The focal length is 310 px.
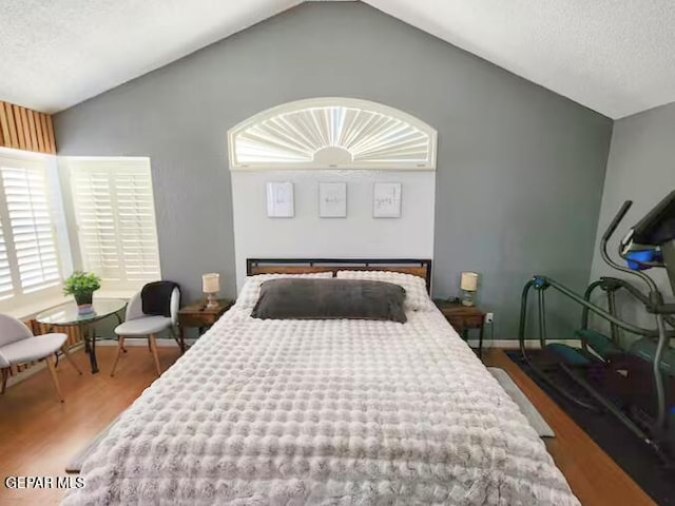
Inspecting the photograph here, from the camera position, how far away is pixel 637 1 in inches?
64.1

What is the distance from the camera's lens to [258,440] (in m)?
1.13

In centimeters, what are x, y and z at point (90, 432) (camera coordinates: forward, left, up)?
(208, 164, -119)

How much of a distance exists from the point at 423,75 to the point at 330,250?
1.79 meters

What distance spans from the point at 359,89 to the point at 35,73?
8.19 ft

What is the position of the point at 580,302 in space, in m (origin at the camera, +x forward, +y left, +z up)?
(2.36, -1.82, -0.37)

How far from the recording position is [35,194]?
9.45 ft

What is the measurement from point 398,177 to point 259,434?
2428mm

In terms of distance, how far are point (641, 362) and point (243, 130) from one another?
3685mm

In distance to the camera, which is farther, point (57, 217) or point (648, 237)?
point (57, 217)

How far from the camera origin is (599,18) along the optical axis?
181 cm

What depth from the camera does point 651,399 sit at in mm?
2309

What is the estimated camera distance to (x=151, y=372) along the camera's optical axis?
9.23 ft

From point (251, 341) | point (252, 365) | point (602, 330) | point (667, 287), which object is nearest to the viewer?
point (252, 365)

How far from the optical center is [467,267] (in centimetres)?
309

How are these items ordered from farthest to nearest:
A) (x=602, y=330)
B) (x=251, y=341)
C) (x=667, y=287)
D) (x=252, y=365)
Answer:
(x=602, y=330) > (x=667, y=287) > (x=251, y=341) > (x=252, y=365)

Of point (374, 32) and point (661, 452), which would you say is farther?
point (374, 32)

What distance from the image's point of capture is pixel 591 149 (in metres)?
2.88

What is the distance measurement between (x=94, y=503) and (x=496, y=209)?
327 cm

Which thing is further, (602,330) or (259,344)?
(602,330)

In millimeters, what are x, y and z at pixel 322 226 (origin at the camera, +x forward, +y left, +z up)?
(3051, 148, 261)

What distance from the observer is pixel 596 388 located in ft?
8.03

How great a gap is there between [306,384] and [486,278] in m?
2.34
